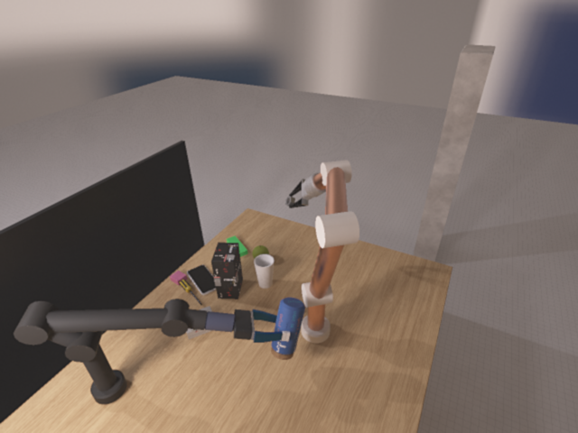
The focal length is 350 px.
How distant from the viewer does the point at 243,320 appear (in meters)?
0.862

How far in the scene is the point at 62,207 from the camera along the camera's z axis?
118.2cm

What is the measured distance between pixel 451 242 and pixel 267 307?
1.691 m

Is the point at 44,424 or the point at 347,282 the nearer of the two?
the point at 44,424

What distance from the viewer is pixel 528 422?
1.408 metres

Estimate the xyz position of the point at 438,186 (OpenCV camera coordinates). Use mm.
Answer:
(807, -163, 1909)

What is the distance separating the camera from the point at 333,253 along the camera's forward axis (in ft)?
2.412

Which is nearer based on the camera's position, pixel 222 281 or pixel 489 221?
pixel 222 281

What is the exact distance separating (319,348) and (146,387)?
0.468 m

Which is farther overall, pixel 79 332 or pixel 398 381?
pixel 398 381

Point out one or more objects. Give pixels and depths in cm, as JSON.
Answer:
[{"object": "jar", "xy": [289, 324], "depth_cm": 85.9}, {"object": "box", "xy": [228, 270], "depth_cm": 109.2}, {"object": "cup", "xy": [265, 271], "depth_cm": 115.1}, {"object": "phone", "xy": [202, 279], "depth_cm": 123.3}]

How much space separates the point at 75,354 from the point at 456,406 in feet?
4.712

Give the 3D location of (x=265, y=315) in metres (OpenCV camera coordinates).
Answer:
(-0.060, 0.258, 0.924)

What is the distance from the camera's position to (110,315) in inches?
30.66

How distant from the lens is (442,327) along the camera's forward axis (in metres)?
1.792

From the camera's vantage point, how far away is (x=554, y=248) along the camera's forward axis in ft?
7.529

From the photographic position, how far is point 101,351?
0.827m

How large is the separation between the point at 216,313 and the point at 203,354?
8.54 inches
